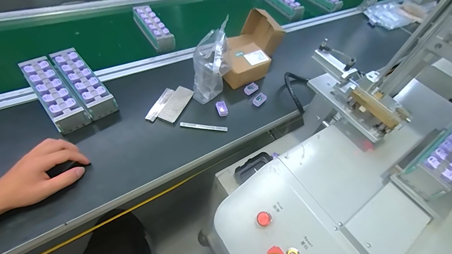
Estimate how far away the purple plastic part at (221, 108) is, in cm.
54.7
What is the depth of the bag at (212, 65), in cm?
54.3
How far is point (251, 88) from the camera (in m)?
0.597
